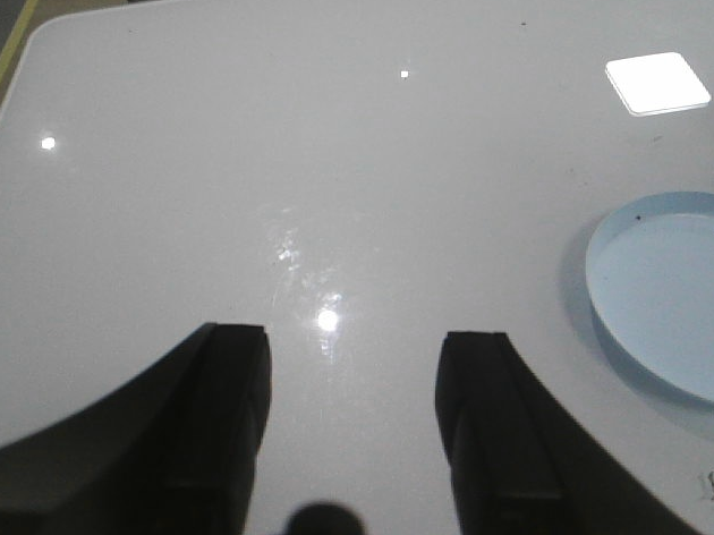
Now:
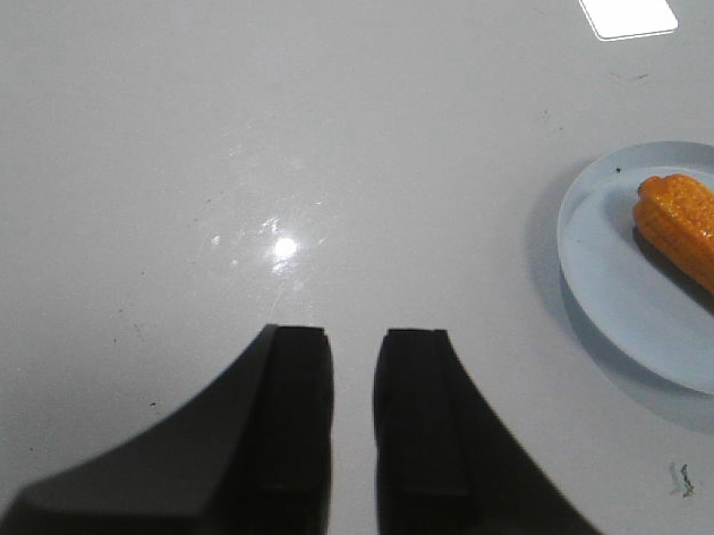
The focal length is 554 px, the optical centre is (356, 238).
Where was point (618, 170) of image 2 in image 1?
[638, 218]
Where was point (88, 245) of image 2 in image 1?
[182, 288]
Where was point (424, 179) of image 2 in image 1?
[465, 229]
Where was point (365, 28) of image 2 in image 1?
[409, 106]
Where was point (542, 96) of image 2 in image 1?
[567, 157]
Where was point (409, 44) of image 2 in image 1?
[448, 117]
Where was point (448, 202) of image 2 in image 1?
[487, 247]
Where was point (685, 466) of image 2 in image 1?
[711, 473]
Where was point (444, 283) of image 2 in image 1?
[487, 317]
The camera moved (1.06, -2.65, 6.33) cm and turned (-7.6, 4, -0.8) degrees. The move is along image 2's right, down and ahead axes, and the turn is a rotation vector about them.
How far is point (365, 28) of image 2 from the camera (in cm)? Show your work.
In image 1: (409, 106)
Lens distortion: small
Without the rotation = (409, 106) rotated by (7.6, -4, 0.8) degrees = (374, 27)
Shift in x = 374 - 365 = 9 px, too small to triangulate
Estimated depth ≈ 50.1 cm
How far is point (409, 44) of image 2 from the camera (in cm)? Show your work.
In image 1: (448, 117)
Lens distortion: small
Without the rotation = (448, 117) rotated by (7.6, -4, 0.8) degrees = (414, 40)
Shift in x = 414 - 409 = 5 px, too small to triangulate
Estimated depth ≈ 49.0 cm
